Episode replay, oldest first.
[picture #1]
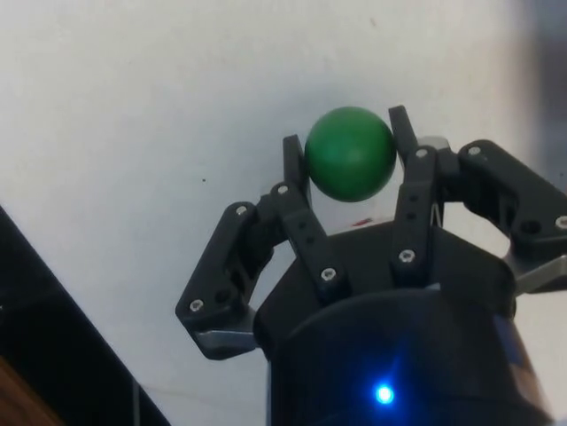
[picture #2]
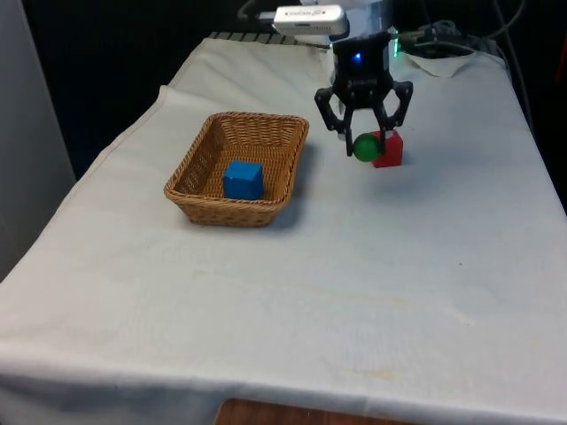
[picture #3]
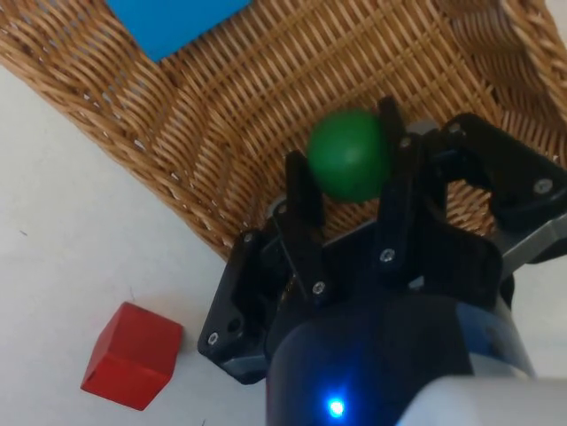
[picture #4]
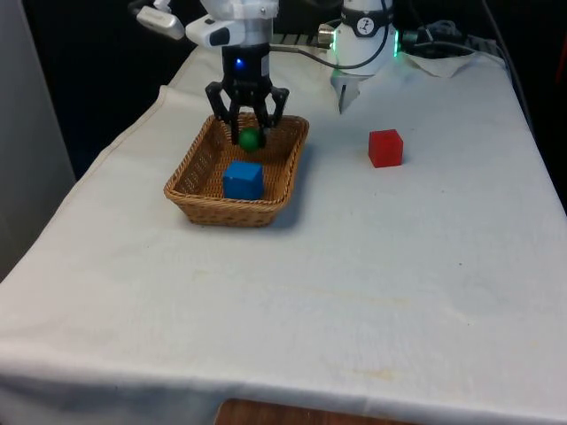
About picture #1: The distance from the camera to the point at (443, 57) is 33.0 centimetres.
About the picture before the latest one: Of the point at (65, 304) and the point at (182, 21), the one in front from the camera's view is the point at (182, 21).
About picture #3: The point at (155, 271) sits 38.6 centimetres from the camera.
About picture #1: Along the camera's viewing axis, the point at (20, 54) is 36.5 centimetres out.
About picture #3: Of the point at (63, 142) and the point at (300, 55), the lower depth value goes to the point at (300, 55).
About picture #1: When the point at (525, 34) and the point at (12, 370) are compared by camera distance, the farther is the point at (12, 370).
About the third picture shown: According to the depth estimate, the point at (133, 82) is 26.5 centimetres from the camera.
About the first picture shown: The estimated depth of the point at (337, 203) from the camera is 40.7 centimetres.
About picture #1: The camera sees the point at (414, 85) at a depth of 34.3 centimetres.
